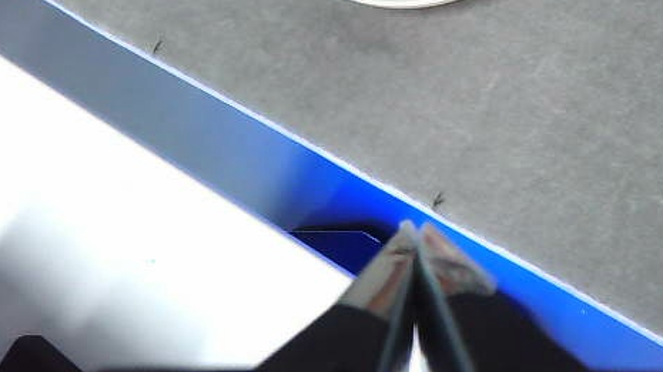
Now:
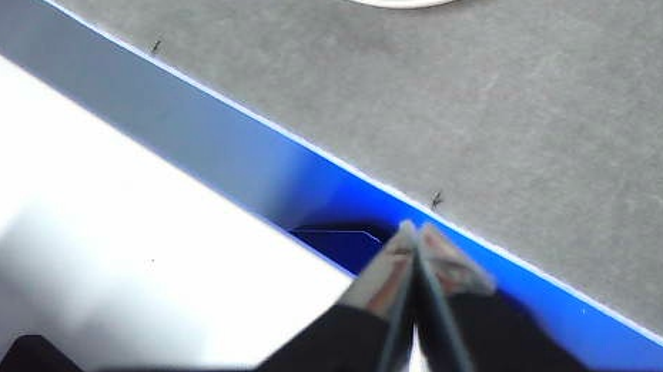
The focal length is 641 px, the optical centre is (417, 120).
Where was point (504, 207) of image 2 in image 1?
[504, 207]
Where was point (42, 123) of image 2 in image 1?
[42, 123]
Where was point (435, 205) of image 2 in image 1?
[436, 206]
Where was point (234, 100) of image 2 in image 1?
[235, 100]
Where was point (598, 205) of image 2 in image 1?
[598, 206]
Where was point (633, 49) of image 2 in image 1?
[634, 49]
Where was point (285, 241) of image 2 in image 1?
[286, 242]
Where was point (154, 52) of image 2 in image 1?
[155, 52]
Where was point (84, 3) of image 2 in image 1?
[85, 3]
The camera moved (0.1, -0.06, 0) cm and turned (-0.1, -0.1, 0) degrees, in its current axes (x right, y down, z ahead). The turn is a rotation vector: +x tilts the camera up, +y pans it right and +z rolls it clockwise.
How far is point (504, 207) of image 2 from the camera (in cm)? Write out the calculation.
Match in image 1: (504, 207)
Lens distortion: small
Without the rotation = (504, 207) rotated by (0.1, 0.1, 0) degrees = (505, 206)
Disparity in x = 505 - 504 = 1 px, too small to triangulate
Depth by eye ≈ 34.6 cm
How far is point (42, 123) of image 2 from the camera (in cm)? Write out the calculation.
Match in image 1: (42, 123)
Lens distortion: small
Without the rotation = (42, 123) rotated by (0.1, 0.1, 0) degrees = (44, 122)
Disparity in x = 44 - 42 = 2 px, too small to triangulate
Depth by eye ≈ 43.4 cm
